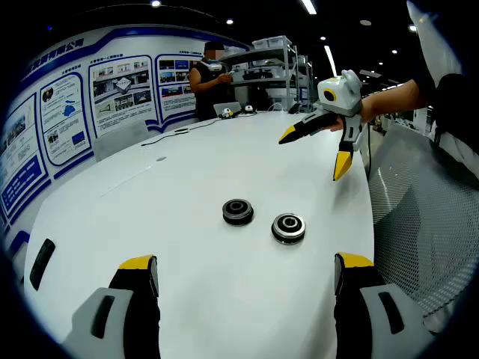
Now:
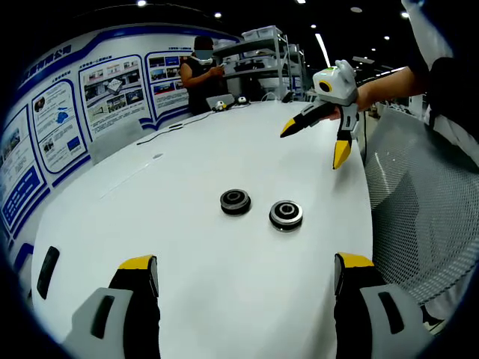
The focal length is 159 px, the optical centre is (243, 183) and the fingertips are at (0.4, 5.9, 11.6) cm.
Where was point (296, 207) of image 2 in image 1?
[299, 220]
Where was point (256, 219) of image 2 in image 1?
[258, 230]
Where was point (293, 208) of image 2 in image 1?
[295, 221]
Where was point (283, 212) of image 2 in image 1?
[286, 224]
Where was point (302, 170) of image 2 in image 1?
[305, 183]
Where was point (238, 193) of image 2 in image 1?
[241, 203]
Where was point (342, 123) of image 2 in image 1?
[344, 134]
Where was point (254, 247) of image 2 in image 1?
[255, 258]
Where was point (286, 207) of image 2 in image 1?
[289, 220]
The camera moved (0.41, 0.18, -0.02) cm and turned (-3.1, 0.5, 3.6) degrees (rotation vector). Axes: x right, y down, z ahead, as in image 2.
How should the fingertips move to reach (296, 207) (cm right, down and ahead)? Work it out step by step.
Same point in image 1: (299, 220)
Lens distortion: small
Corrected for the turn = (299, 220) rotated by (3.1, -0.5, -3.6) degrees = (299, 207)
Disparity in x = 299 - 296 = 3 px, too small to triangulate
Depth ~ 19.4 cm
Right of the camera ~ 6.8 cm
Down from the camera ~ 3.1 cm
Offset = (right, down, depth) - fingertips = (6.8, 3.1, 19.4) - (0.4, 5.9, 11.6) = (6.4, -2.8, 7.8) cm
Between the fingers? no
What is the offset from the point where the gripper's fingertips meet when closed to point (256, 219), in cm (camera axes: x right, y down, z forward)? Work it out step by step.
Same point in image 1: (258, 230)
Lens distortion: small
Corrected for the turn = (258, 230) rotated by (3.1, -0.5, -3.6) degrees = (259, 220)
Disparity in x = 259 - 256 = 3 px, too small to triangulate
Depth ~ 21.2 cm
Right of the camera = (x - centre x) * depth / focal length = (256 - 243) * 21.2 / 159 = 1.7 cm
Down from the camera = (y - centre y) * depth / focal length = (219 - 183) * 21.2 / 159 = 4.8 cm
Offset = (right, down, depth) - fingertips = (1.7, 4.8, 21.2) - (0.4, 5.9, 11.6) = (1.3, -1.1, 9.6) cm
Between the fingers? no
